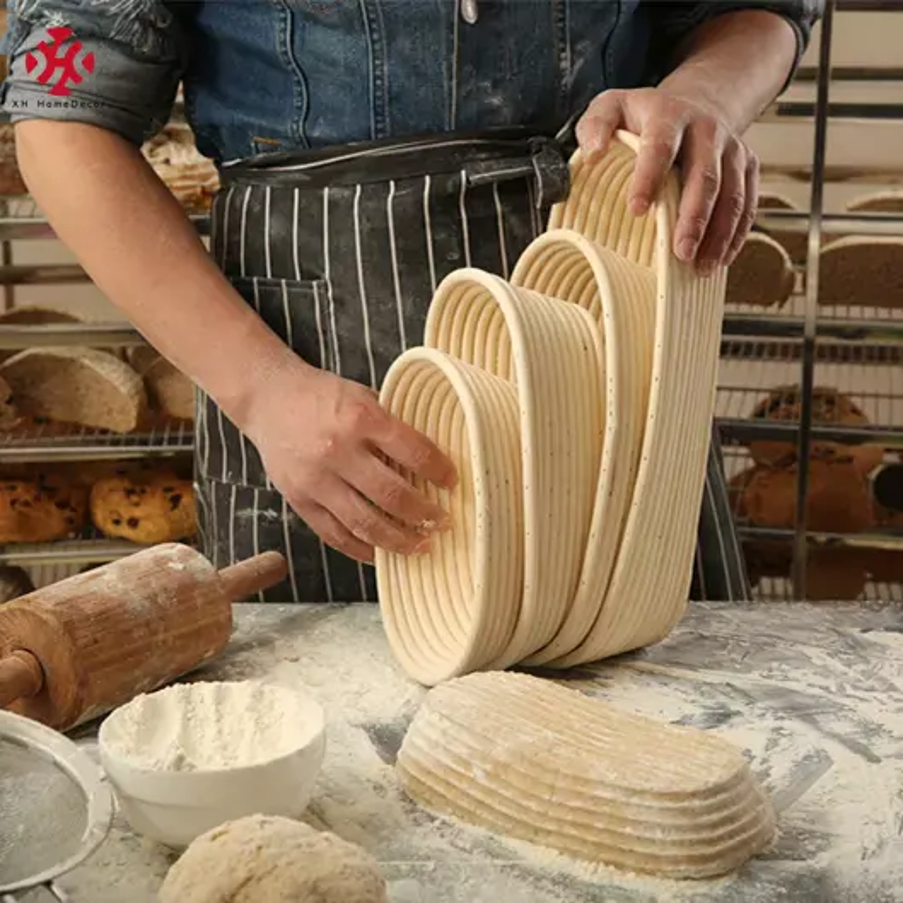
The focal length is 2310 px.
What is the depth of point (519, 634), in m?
1.704
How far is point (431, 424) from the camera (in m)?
1.741
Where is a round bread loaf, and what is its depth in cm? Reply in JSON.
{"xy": [821, 502], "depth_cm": 293.0}
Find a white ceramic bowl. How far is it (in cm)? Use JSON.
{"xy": [215, 787], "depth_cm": 146.6}
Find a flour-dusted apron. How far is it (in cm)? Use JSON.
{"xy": [371, 309], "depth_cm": 193.5}
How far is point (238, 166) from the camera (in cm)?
198.6
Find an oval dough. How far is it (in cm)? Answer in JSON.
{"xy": [584, 779], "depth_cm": 148.0}
